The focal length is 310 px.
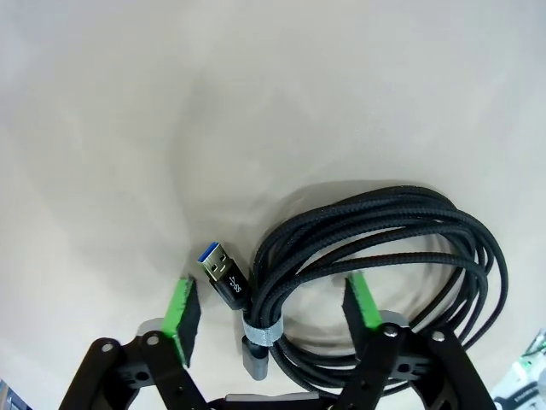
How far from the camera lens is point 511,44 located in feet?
0.32

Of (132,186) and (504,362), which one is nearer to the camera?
(132,186)

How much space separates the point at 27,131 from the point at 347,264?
15.1cm

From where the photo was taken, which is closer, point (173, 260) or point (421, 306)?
point (173, 260)

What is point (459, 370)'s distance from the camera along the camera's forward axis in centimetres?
7.5

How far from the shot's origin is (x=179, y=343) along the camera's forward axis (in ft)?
0.34

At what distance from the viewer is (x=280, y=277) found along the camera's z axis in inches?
4.95

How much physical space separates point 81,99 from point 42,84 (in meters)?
0.02

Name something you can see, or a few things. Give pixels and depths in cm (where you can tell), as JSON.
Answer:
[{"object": "small grey tie", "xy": [260, 336]}, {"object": "blue USB plug", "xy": [223, 273], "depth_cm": 13.0}]

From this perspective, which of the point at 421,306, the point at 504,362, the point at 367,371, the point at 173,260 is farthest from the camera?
the point at 504,362

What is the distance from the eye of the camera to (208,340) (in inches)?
6.50

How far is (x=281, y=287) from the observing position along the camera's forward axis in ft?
0.41

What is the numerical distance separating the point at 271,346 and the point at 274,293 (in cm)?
3.9

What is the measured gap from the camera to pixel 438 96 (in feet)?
0.36

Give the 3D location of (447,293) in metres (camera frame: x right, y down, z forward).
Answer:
(0.105, 0.050, 0.161)

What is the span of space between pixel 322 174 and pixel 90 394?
0.11 metres

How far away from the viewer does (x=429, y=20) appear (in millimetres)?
94

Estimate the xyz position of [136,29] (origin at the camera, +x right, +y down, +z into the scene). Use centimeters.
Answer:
(-4.8, -6.4, 8.9)
